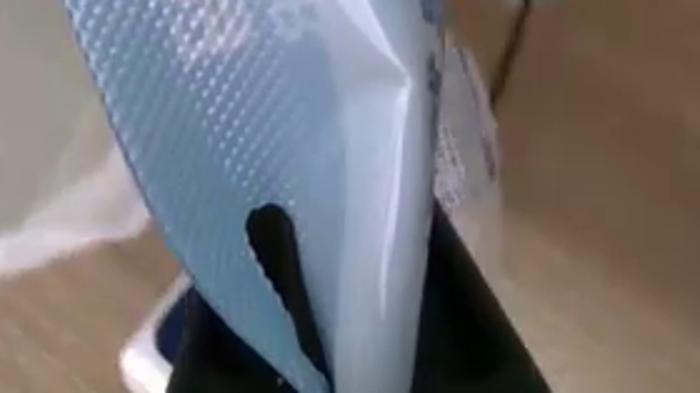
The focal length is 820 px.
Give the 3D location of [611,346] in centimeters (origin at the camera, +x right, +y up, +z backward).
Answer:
(11.7, -6.8, -39.2)

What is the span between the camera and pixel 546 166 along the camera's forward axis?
41.9 cm

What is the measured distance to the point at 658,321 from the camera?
399 mm

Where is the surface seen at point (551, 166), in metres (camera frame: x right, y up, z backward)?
(0.098, 0.016, -0.419)

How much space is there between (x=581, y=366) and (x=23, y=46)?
1.028 feet

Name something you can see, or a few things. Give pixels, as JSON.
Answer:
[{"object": "packet", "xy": [223, 3]}]

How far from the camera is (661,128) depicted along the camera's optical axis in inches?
17.07

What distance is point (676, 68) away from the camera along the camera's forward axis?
1.463 ft

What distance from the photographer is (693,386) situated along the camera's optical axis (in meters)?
0.391

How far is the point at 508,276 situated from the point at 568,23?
0.476 ft

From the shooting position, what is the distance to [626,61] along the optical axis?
1.459ft

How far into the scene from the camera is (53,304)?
0.355 meters

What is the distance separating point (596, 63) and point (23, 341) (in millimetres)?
316

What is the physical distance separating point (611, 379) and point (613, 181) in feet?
0.317

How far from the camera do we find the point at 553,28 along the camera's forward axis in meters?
0.447
